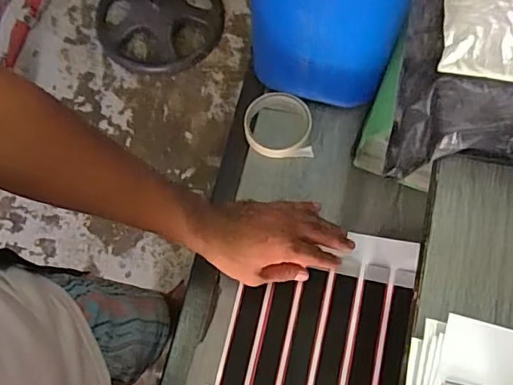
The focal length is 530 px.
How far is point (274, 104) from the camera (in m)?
0.687
